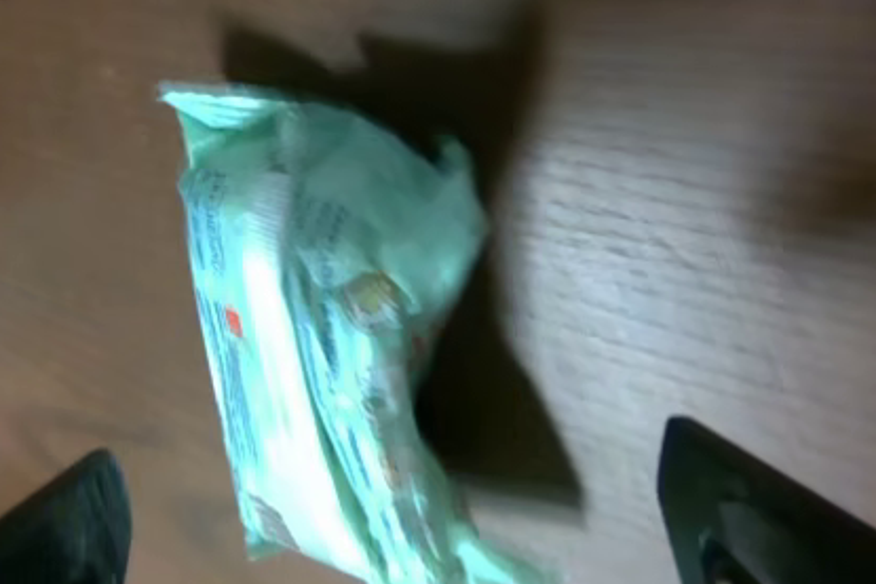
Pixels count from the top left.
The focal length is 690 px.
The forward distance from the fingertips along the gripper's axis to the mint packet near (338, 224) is 3.0 centimetres.
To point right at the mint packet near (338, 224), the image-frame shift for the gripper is up.
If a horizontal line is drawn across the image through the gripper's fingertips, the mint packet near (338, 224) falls above it.
